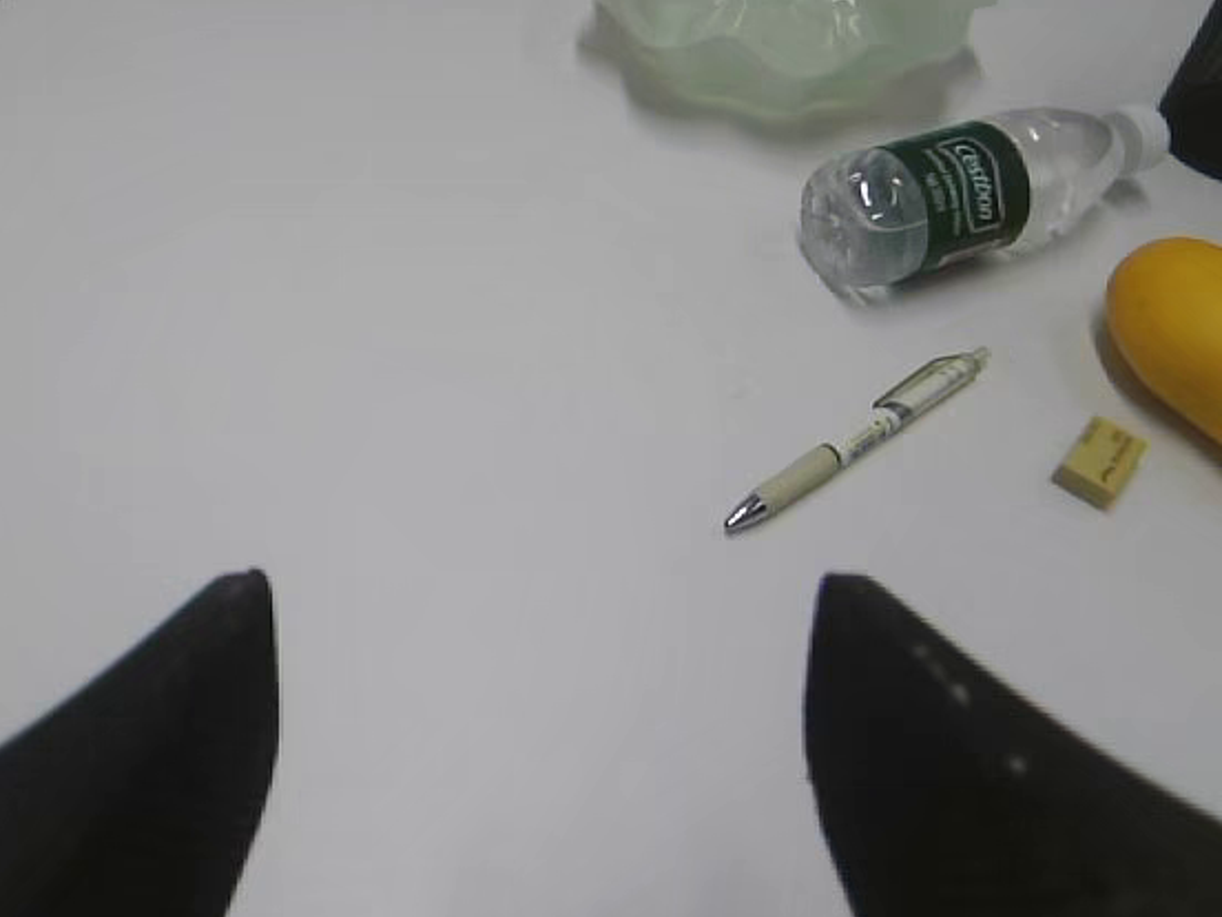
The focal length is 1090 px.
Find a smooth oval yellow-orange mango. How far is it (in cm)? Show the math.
Pixel: (1165, 289)
Endpoints: (1164, 240), (1164, 402)
Span in the image = 402 - 240 = 162 px
Real span: about 6.7 cm
Distance from the camera = focal length * real span / span in the image = 1090 * 6.7 / 162 = 45.1 cm
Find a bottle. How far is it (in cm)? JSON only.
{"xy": [904, 209], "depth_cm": 45.3}
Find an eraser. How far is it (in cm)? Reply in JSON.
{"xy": [1096, 470], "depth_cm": 41.0}
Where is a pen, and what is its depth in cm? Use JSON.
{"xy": [944, 375], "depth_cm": 44.5}
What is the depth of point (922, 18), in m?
0.586
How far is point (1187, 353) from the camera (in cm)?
41.6
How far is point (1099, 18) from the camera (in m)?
0.631
